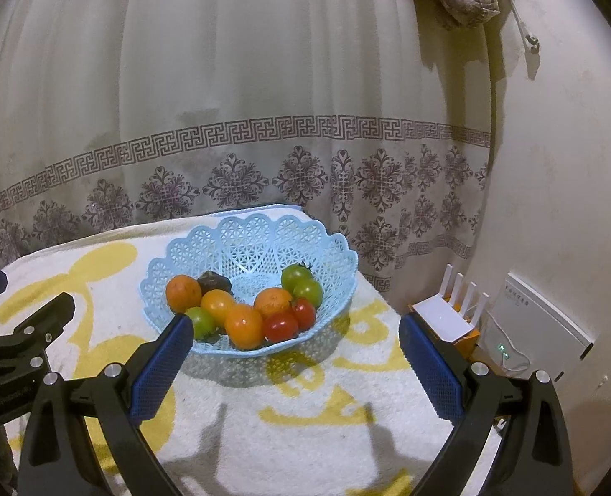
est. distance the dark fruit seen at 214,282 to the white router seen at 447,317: 0.851 m.
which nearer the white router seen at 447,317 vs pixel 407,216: Pixel 407,216.
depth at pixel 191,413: 0.152 m.
